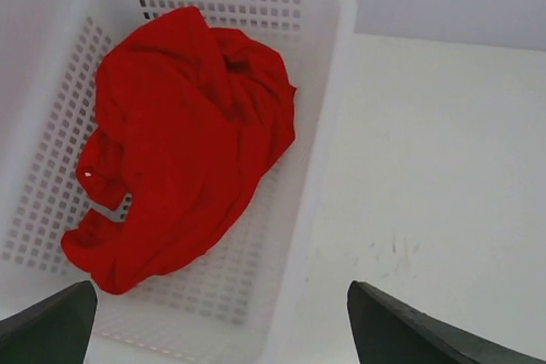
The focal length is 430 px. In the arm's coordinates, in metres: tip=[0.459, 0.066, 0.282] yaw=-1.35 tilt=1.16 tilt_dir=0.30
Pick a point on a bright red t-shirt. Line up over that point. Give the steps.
Bright red t-shirt: at (184, 145)
Going straight down, the gripper lands at: (263, 326)
Gap right in the image ≈ -0.071 m
Gap up in the image ≈ 0.164 m
Image right, in the arm's axes = (cos(yaw), sin(yaw)) = (cos(-1.35), sin(-1.35)) = (0.219, -0.976)
Image up, in the arm's axes = (-sin(yaw), cos(yaw)) = (0.976, 0.219)
Move = gap right × image right + gap up × image up = -0.071 × (0.219, -0.976) + 0.164 × (0.976, 0.219) = (0.145, 0.105) m
New position = tip + move = (0.459, 0.066) + (0.145, 0.105) = (0.604, 0.171) m
Length of the move = √(0.145² + 0.105²) = 0.179 m
Lined up to begin with (within 0.02 m)? 0.179 ≥ 0.02, so no
